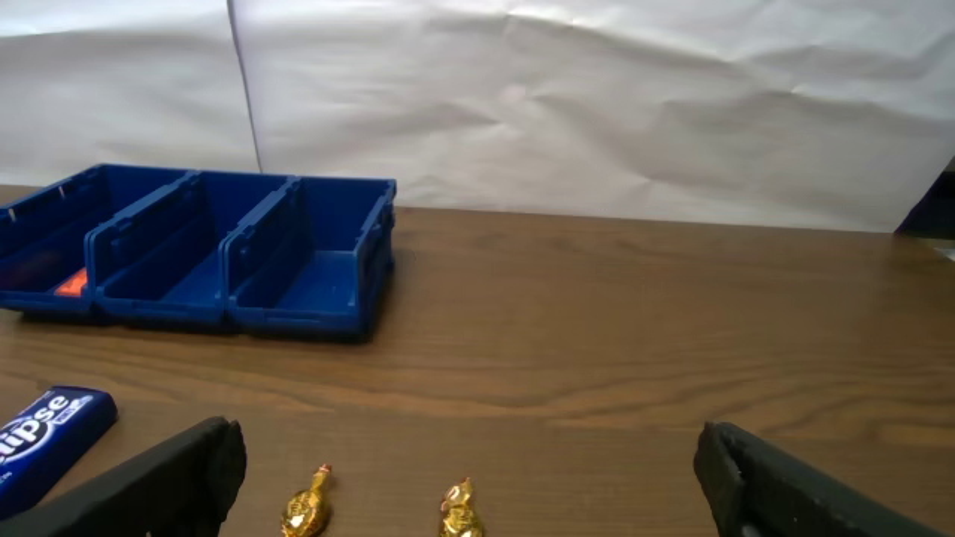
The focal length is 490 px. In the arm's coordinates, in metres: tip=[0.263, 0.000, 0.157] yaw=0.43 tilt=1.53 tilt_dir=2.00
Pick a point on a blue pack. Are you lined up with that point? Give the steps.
Blue pack: at (51, 433)
Where the gripper would land, going straight down: below the image
Error right in the image ~ -0.229 m
Error up in the image ~ 0.108 m
Image right, in the arm's axes = (cos(yaw), sin(yaw)) = (cos(0.43), sin(0.43)) = (0.909, 0.417)
Image up, in the arm's axes = (-sin(yaw), cos(yaw)) = (-0.417, 0.909)
Move = error right * image right + error up * image up = -0.229 * (0.909, 0.417) + 0.108 * (-0.417, 0.909) = (-0.253, 0.003) m
Target = tip + move = (0.263, 0.000) + (-0.253, 0.003) = (0.010, 0.003) m
Length of the move = sqrt((-0.253)**2 + 0.003**2) = 0.253 m
Lined up (within 0.02 m)? 0.253 >= 0.02, so no
